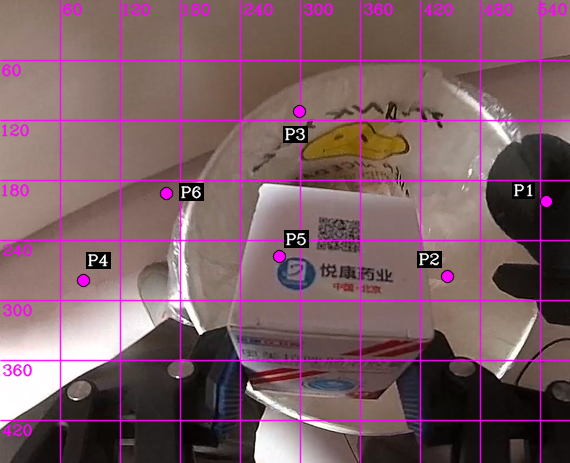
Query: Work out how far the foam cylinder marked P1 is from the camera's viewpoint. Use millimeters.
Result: 70 millimetres
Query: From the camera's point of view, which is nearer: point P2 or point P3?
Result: point P3
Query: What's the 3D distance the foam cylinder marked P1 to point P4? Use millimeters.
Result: 578 millimetres
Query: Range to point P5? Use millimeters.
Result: 78 millimetres
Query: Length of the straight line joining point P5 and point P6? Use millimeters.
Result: 441 millimetres
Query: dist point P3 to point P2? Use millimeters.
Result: 224 millimetres
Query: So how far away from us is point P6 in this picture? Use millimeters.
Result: 482 millimetres
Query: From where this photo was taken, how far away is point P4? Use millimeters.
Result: 491 millimetres
